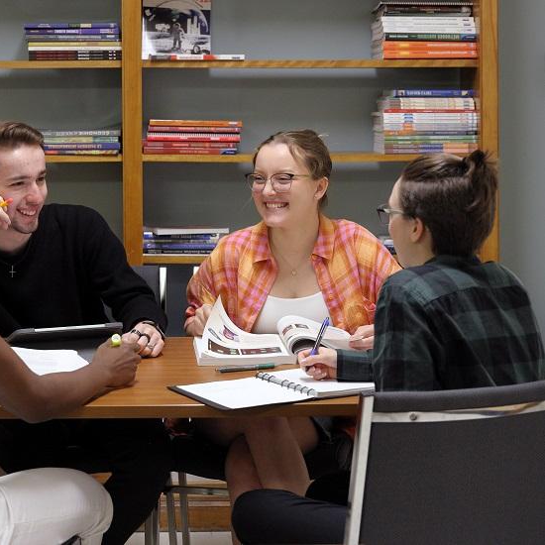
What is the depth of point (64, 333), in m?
4.155
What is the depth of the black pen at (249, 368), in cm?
406.2
